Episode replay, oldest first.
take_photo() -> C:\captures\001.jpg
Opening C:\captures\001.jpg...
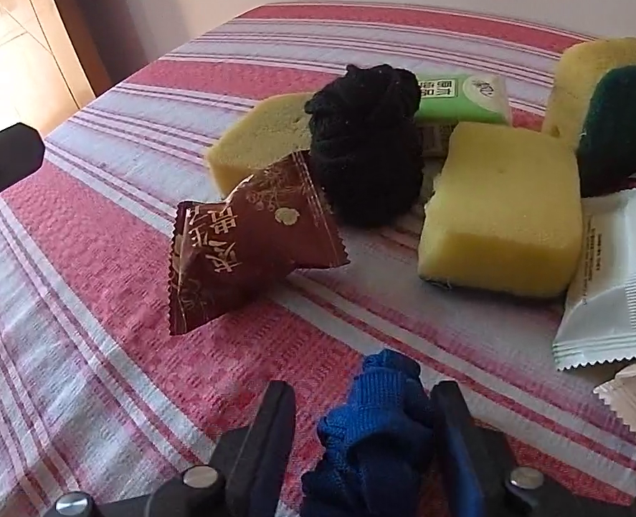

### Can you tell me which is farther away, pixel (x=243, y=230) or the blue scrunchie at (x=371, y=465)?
pixel (x=243, y=230)

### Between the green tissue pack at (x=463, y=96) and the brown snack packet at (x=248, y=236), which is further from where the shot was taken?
the green tissue pack

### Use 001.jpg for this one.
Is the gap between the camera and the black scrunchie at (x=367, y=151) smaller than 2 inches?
no

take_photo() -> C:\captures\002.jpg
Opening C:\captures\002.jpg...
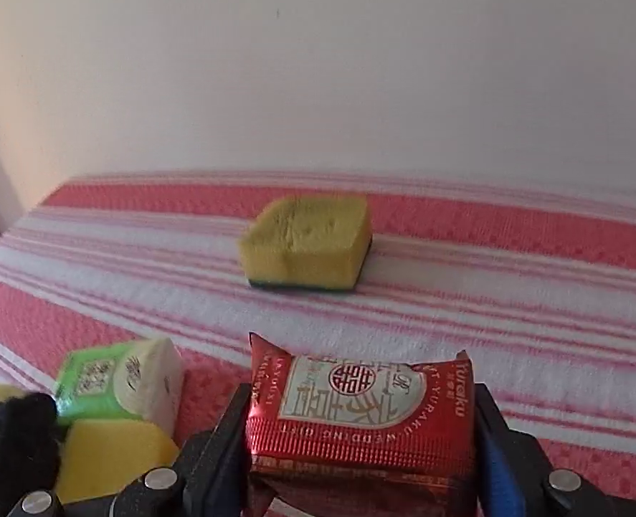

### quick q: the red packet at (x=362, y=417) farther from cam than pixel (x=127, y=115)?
no

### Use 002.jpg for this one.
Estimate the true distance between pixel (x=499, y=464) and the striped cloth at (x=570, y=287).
5.5 inches

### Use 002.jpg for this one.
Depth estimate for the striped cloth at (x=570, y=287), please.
7.4 inches

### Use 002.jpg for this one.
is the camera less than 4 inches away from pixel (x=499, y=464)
yes

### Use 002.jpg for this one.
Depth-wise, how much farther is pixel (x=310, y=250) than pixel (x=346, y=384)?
4.8 inches

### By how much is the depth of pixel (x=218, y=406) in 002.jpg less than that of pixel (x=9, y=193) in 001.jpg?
4.5 inches

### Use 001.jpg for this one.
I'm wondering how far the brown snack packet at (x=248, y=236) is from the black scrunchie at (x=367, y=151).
1.9 inches

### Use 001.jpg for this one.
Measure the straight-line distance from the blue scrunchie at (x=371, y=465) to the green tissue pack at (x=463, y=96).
6.1 inches

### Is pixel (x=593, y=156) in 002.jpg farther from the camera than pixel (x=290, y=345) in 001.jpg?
yes

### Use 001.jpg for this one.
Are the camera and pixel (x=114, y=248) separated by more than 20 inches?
no

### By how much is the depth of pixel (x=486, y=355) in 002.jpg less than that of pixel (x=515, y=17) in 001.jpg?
6.4 inches

